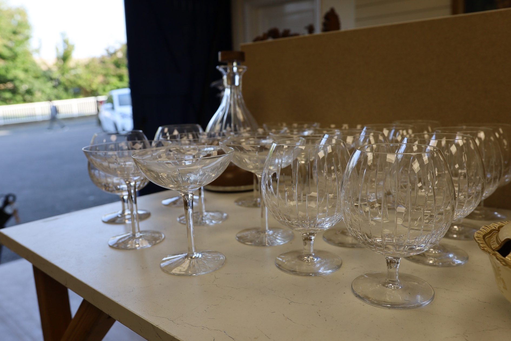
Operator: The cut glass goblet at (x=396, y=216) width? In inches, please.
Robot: 3.4 inches
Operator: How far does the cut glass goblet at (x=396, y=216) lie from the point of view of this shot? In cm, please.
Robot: 42.7 centimetres
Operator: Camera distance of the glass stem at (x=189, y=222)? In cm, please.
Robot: 53.5 centimetres
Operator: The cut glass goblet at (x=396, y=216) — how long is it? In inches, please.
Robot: 5.1 inches
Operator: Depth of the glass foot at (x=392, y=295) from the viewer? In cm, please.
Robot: 45.8 centimetres
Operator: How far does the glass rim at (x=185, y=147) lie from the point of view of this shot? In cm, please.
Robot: 56.1 centimetres
